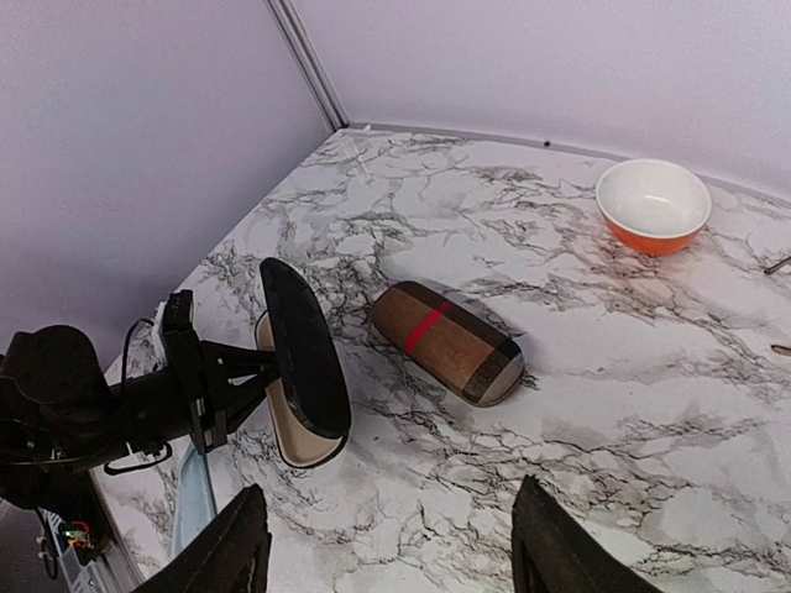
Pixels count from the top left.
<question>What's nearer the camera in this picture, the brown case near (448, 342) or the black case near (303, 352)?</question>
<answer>The black case.</answer>
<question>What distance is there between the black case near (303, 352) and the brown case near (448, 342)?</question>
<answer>125 mm.</answer>
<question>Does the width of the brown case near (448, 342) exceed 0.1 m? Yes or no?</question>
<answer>No.</answer>
